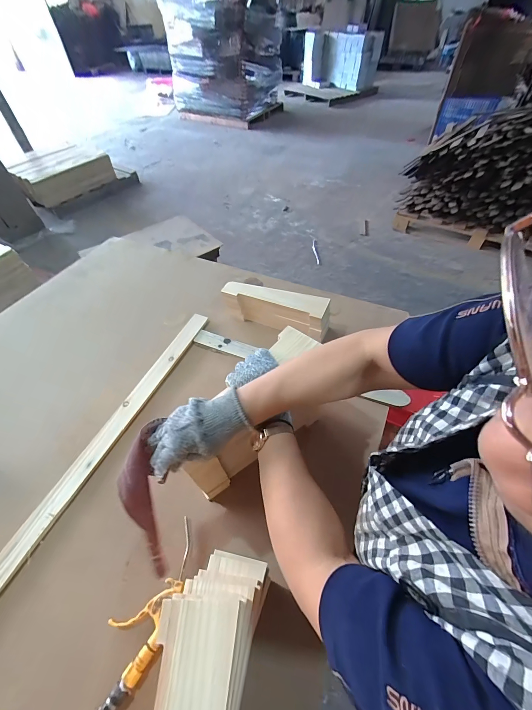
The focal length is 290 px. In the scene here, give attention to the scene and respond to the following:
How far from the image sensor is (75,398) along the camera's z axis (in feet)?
2.45

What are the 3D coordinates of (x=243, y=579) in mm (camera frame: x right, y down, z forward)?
(-31, 302, 380)

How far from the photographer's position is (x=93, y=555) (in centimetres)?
54.2

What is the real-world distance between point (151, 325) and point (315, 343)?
1.971 ft

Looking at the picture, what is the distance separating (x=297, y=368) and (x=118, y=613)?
545 millimetres

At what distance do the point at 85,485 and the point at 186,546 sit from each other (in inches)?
10.39

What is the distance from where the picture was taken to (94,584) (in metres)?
0.51

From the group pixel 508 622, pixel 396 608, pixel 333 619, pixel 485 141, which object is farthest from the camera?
pixel 485 141

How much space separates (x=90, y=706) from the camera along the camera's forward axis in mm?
416

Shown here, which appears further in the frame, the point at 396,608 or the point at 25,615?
the point at 25,615

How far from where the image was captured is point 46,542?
0.55 metres

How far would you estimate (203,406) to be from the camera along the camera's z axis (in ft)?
1.24

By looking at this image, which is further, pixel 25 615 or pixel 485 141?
pixel 485 141

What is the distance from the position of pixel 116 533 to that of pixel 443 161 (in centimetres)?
290.3

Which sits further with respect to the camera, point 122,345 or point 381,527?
point 122,345

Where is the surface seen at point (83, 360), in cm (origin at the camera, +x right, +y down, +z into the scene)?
(-51.6, 1.6, 80.6)

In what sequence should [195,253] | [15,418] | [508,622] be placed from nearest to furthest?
[508,622], [15,418], [195,253]

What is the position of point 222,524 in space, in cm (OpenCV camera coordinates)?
(-8.7, 33.4, 55.8)

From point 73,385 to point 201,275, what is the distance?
0.56m

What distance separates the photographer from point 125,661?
1.458 feet

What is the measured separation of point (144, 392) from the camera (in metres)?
0.74

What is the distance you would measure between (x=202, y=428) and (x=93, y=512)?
0.43 meters

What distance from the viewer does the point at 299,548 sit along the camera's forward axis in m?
0.28
